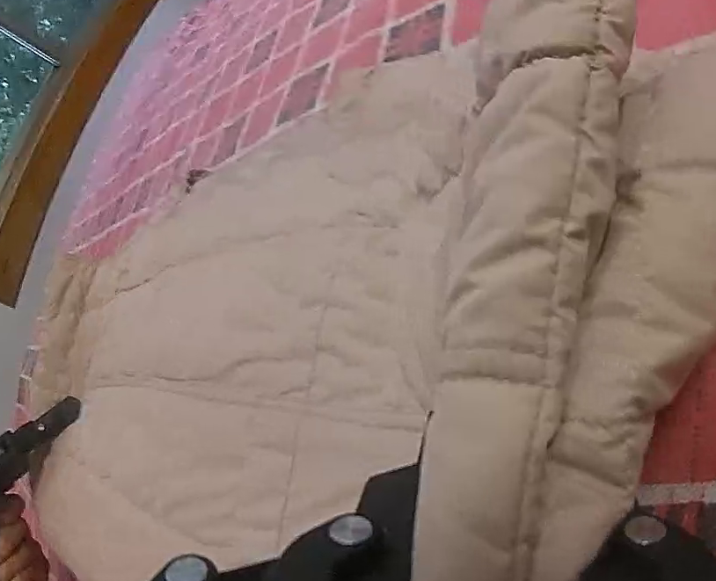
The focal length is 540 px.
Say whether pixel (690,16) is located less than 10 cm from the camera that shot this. nope
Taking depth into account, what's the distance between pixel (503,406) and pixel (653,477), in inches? They're about 2.6 in apart.
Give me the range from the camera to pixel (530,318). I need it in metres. About 0.082 m.
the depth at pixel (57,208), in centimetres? Close to 133.7 cm.
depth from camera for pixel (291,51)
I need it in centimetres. It's about 38.0 cm away.
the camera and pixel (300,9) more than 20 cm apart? yep
